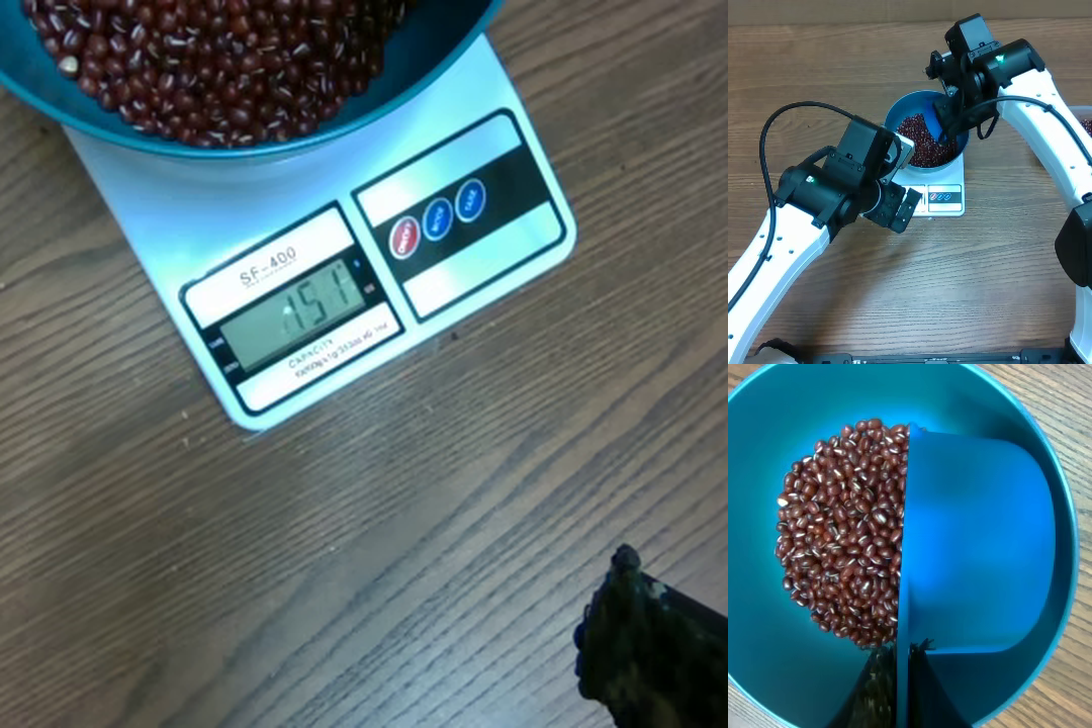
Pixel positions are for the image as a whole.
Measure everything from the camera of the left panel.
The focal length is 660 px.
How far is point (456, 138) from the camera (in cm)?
24.2
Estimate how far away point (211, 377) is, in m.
0.243
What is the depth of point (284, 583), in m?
0.263
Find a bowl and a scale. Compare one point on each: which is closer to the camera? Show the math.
Bowl: pixel (229, 71), depth ≈ 20.4 cm
Scale: pixel (338, 266), depth ≈ 24.3 cm
Comparison: 20.4 < 24.3
Closer: bowl
